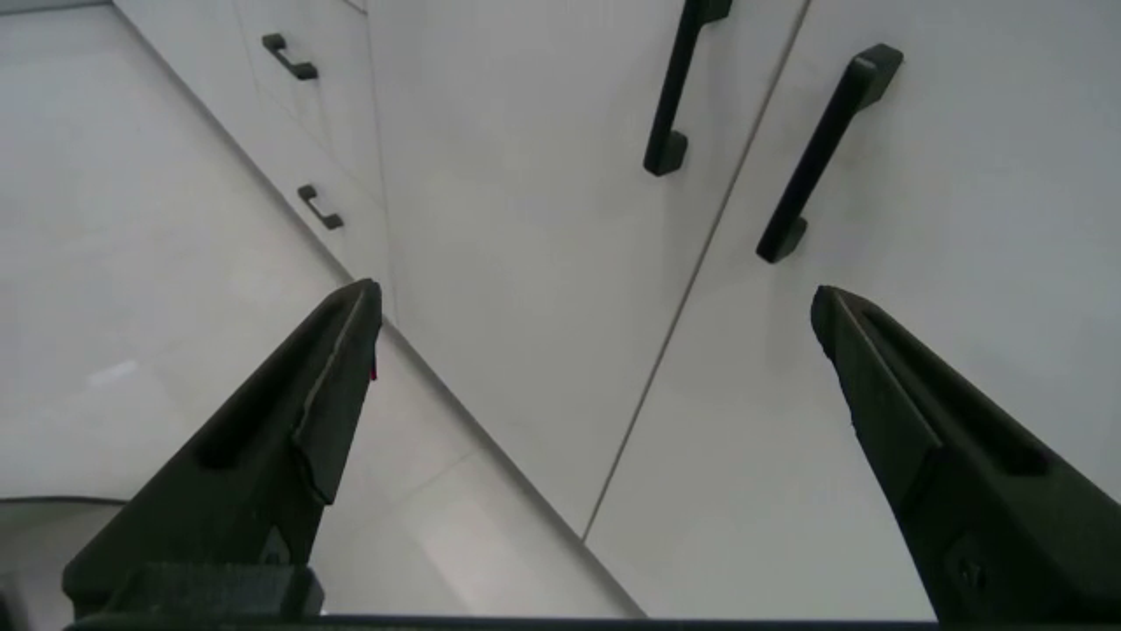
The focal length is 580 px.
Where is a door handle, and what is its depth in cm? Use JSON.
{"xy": [873, 67], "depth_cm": 21.8}
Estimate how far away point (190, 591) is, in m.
0.06
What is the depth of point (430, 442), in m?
0.86
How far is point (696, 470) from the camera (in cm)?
45.5
